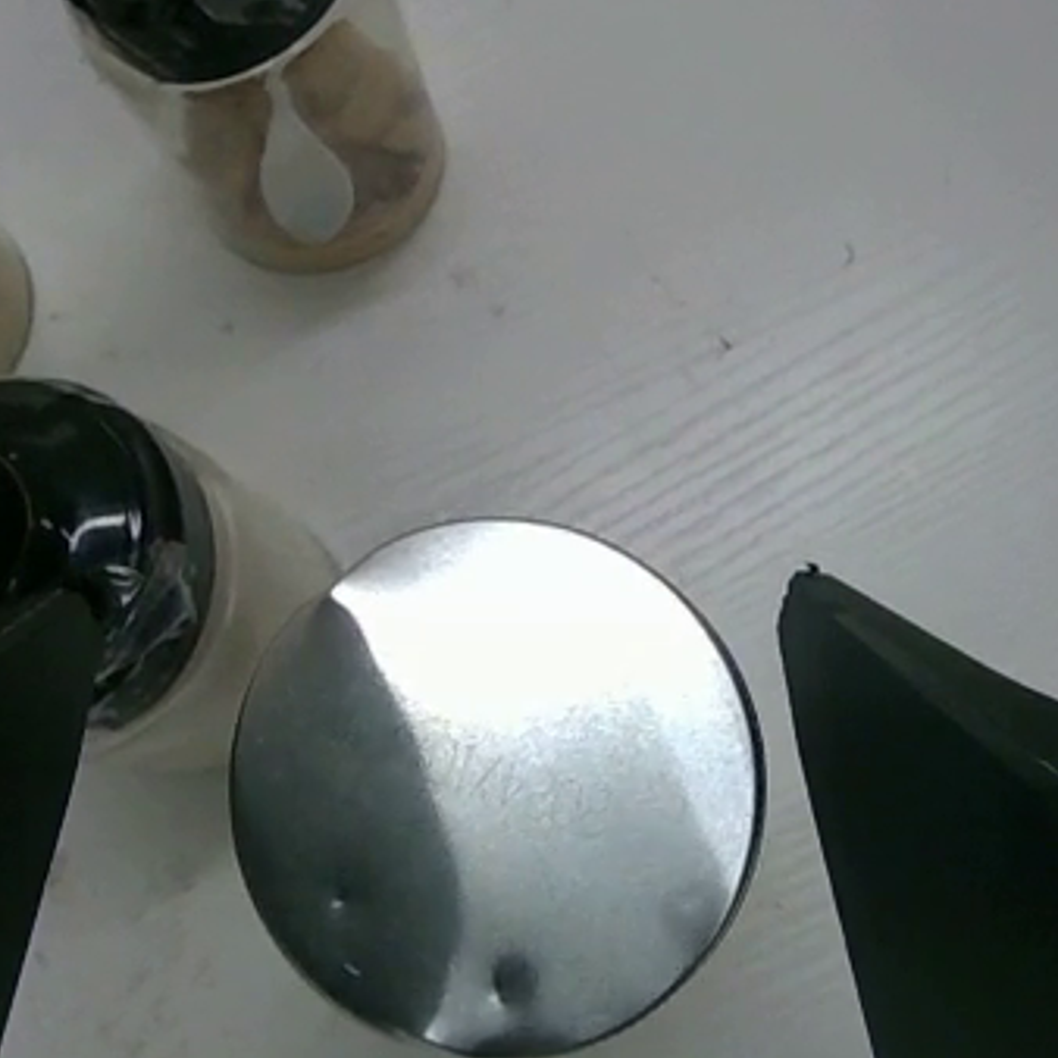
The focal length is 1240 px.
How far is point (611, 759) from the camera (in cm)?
12.9
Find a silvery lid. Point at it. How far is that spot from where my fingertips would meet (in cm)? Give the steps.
Where the fingertips would meet: pixel (433, 612), depth ≈ 14.9 cm
Silvery lid: pixel (502, 746), depth ≈ 13.1 cm
Forward = object depth − fingertip depth = 13.1 − 14.9 = -1.8 cm
Right of the fingertips ≈ 0.8 cm
Down from the fingertips ≈ 1.2 cm
Total distance = √(forward² + right² + down²) = √((-1.8)² + 0.8² + 1.2²) = 2.3 cm
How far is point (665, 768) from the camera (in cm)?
12.8
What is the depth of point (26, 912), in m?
0.126
